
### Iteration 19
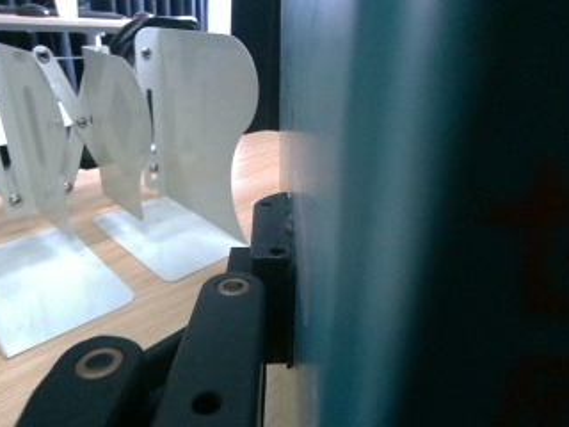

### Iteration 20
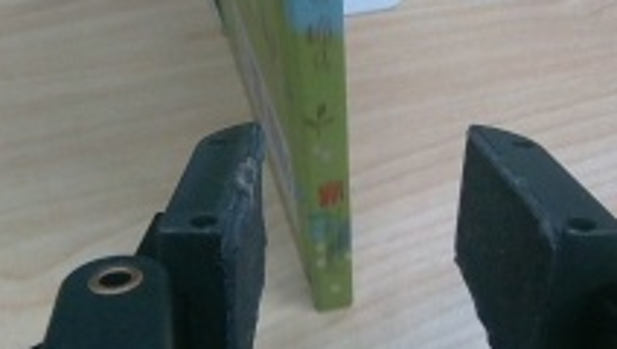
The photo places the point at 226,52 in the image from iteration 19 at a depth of 0.30 m.
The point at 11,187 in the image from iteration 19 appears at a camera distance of 0.31 m.
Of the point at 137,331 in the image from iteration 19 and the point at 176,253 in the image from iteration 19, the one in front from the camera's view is the point at 137,331 in the image from iteration 19.
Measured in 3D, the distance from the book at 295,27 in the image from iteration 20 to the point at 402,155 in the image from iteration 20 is 0.11 m.
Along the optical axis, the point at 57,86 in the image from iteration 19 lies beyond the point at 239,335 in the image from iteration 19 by 0.24 m.
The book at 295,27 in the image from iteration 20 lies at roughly 0.11 m from the camera.
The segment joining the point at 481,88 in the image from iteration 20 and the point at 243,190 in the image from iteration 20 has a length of 0.17 m.
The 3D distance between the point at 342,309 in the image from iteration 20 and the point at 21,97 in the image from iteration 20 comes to 0.15 m.
